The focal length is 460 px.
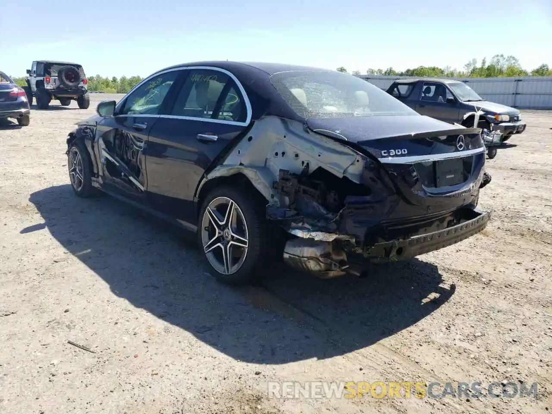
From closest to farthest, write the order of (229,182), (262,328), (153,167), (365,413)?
1. (365,413)
2. (262,328)
3. (229,182)
4. (153,167)

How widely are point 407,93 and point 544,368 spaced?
11.5m

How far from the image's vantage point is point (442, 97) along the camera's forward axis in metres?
12.4

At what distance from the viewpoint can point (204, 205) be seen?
12.8 ft

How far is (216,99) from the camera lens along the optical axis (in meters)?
4.02

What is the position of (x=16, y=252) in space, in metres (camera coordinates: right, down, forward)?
(-2.50, 0.44, 4.47)

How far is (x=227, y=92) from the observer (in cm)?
394

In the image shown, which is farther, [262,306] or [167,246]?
[167,246]

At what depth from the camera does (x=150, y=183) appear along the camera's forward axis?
4602mm

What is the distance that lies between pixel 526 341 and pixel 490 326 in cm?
25

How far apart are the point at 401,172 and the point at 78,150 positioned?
4.60 metres

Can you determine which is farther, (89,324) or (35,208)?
(35,208)

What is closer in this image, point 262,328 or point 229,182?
point 262,328

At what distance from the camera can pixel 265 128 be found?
3461mm

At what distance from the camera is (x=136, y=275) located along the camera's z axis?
13.1 feet

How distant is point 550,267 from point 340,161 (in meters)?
2.53

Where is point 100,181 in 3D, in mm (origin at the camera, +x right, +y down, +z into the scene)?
(-2162, -316, 5699)

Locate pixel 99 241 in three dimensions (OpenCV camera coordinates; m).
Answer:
(-1.81, 0.36, 4.75)

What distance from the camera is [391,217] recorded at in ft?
9.71

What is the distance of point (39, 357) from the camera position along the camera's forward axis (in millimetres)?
2826

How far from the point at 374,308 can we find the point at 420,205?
89 cm

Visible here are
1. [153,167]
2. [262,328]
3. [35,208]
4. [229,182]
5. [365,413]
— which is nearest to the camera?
[365,413]

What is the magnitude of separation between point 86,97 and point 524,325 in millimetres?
21215
